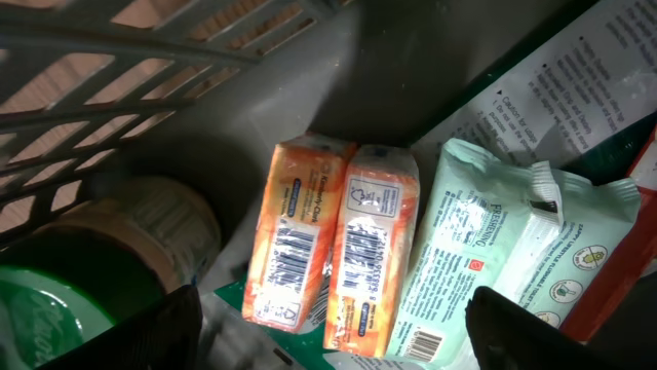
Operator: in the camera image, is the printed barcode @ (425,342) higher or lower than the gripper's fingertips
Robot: Lower
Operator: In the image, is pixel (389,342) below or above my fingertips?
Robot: Below
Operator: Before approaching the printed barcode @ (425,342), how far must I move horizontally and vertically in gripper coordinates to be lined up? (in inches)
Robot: Right: 1.9 inches / down: 2.9 inches
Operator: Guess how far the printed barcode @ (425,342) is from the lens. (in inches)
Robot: 6.6 inches
